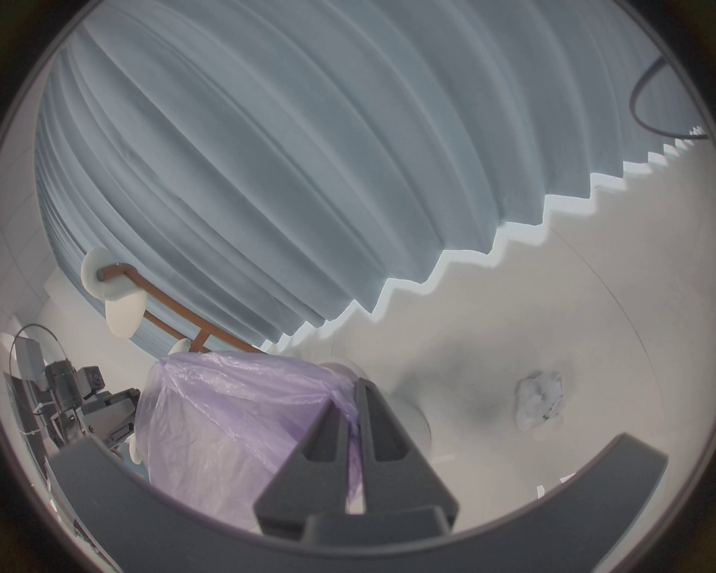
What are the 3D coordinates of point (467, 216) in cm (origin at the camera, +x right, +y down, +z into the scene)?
(26.8, -17.8, 41.9)

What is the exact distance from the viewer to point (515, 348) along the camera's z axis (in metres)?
0.317

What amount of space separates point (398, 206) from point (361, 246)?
18.1 cm

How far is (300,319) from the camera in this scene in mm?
841

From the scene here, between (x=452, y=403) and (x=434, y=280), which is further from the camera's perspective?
(x=434, y=280)

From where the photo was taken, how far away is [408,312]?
0.572 meters

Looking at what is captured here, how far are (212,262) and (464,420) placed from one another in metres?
0.878

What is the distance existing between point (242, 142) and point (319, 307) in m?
0.570

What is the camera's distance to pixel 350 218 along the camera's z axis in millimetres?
513

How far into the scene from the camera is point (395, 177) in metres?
0.443

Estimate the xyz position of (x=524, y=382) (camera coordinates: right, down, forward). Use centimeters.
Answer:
(30.6, 17.2, 26.3)

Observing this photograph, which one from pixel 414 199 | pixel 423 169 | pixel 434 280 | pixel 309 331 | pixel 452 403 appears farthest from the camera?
pixel 309 331

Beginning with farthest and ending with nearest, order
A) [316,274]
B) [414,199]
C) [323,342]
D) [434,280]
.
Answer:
[323,342]
[316,274]
[434,280]
[414,199]

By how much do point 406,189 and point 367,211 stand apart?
132mm

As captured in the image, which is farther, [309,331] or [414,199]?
[309,331]

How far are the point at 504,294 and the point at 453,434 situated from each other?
0.334 meters

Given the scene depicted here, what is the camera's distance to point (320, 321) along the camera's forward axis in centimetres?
74.8

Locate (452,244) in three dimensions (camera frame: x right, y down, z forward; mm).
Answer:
(288, -137, 545)

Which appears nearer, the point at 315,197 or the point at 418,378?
the point at 418,378

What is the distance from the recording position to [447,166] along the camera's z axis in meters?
0.343

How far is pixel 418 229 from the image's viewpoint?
1.685 ft

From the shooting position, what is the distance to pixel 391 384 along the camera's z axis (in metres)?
0.459

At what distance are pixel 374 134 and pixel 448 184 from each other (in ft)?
0.692
